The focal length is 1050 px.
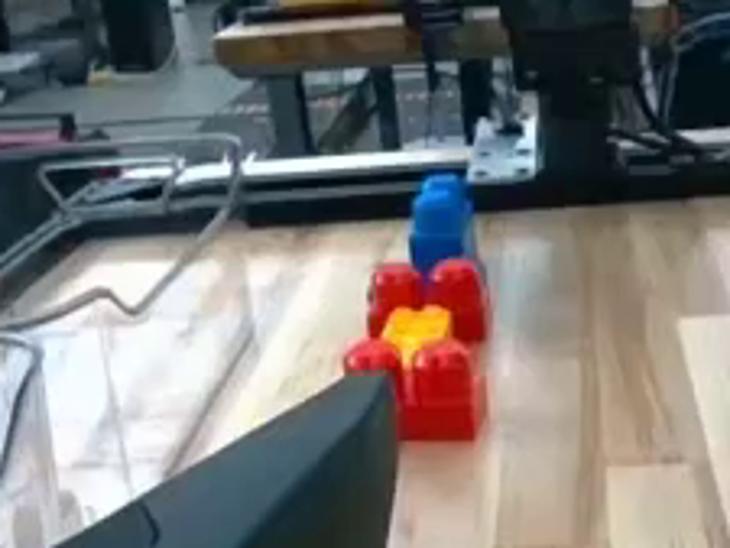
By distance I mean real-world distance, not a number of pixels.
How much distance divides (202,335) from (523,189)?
253 mm

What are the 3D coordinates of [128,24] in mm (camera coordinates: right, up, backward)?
(-1058, 1159, -5142)

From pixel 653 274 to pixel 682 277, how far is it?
0.062 ft

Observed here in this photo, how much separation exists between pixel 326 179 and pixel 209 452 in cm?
36.7

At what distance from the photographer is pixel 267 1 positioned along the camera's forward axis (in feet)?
6.64

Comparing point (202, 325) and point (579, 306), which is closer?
point (579, 306)

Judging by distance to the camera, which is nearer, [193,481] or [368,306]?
[193,481]

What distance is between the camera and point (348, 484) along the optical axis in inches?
3.52

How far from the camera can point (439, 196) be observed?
23.05 inches

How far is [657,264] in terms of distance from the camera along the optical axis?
62.1cm

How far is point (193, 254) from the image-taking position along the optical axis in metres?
0.74

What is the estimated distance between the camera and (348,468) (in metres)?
0.09

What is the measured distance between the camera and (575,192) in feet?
2.43

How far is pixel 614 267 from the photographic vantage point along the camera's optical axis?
62.5 centimetres

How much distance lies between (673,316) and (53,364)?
0.34 m

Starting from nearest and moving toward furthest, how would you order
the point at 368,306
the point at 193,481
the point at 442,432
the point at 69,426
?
the point at 193,481
the point at 442,432
the point at 69,426
the point at 368,306

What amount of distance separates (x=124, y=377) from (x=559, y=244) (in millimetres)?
273

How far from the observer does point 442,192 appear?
0.59 m

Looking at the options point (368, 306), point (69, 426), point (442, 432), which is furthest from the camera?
point (368, 306)

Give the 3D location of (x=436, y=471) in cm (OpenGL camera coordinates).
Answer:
(3.2, -8.3, -45.0)

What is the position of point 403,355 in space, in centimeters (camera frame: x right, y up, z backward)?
(2.0, -3.7, -48.8)

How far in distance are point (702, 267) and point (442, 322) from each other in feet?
0.60

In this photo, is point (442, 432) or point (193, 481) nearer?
point (193, 481)
